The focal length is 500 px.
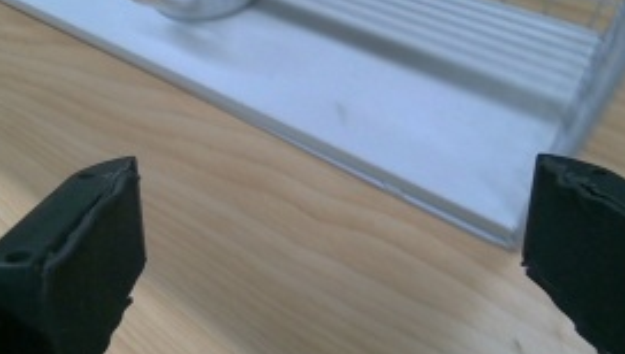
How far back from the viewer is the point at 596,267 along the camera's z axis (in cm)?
8.2

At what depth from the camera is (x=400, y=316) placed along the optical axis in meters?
0.21

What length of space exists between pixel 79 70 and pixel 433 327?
250 millimetres

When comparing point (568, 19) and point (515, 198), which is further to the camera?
point (568, 19)

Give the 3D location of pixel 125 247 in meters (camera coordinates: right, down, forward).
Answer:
(-0.033, 0.012, 0.087)

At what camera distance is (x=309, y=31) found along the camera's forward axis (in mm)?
296

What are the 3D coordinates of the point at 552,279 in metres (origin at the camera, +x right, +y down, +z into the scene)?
(0.043, 0.018, 0.093)

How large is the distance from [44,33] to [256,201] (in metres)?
0.20

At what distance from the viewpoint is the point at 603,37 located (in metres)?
0.29

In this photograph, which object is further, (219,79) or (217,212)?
(219,79)

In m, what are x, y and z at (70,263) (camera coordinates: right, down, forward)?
(-0.033, 0.012, 0.068)

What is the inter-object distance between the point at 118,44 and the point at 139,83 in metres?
0.03

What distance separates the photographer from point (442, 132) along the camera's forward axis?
0.25m

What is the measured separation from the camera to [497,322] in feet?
0.68

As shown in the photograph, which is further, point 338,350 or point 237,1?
point 237,1

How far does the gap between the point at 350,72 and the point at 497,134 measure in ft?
0.27

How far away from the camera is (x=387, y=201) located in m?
0.24

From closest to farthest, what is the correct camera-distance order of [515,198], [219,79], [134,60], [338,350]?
[338,350] → [515,198] → [219,79] → [134,60]

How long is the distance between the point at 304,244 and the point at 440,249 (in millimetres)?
60

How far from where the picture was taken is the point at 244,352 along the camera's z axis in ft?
0.66

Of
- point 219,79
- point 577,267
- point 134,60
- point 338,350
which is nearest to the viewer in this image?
point 577,267

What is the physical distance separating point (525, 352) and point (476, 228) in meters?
0.05

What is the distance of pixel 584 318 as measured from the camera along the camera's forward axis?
8.6cm
